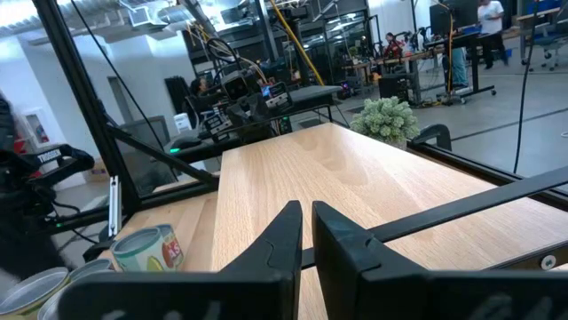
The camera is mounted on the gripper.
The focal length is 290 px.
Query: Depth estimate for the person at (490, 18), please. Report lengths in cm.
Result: 414.1 cm
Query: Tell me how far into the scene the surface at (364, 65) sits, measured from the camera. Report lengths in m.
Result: 4.452 m
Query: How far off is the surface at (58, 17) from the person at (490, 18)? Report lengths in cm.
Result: 528.2 cm
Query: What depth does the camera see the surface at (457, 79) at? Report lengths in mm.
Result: 4586 mm
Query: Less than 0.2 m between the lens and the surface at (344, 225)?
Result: yes
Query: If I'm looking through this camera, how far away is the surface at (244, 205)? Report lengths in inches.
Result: 10.8 in
